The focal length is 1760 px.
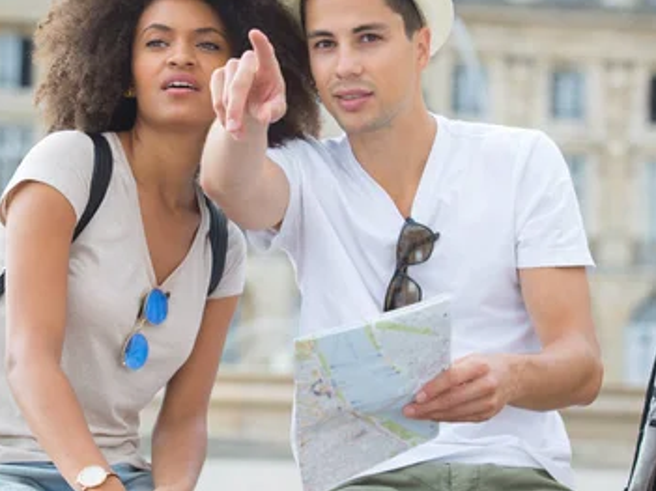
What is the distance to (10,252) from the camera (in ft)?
11.2

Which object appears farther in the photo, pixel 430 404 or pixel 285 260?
pixel 285 260

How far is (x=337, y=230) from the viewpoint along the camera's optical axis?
3643 millimetres

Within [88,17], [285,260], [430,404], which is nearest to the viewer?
[430,404]

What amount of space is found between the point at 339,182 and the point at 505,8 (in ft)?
134

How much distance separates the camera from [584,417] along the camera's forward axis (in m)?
14.4

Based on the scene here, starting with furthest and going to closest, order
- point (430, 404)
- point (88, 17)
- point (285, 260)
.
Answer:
point (285, 260), point (88, 17), point (430, 404)

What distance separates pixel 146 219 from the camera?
3.61 metres

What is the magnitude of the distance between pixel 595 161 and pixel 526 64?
9.90 ft

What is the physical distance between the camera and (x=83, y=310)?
11.5 feet

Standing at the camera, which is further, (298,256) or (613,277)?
(613,277)

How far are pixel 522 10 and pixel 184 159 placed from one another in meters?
41.0

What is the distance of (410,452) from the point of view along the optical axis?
11.6 ft

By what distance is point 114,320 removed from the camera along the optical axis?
138 inches

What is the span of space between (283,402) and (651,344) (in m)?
29.0

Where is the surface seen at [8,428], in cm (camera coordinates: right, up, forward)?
(-63, -36, 346)

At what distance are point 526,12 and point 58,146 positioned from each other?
135 feet

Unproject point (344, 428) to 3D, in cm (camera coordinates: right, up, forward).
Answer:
(3, -35, 333)

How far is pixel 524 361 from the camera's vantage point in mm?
3355

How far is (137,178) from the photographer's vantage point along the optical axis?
3641 millimetres

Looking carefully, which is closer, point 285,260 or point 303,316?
point 303,316

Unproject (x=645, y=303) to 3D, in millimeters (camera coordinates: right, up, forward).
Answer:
(7872, -1433, 43999)

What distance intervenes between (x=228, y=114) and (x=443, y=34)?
0.75 metres
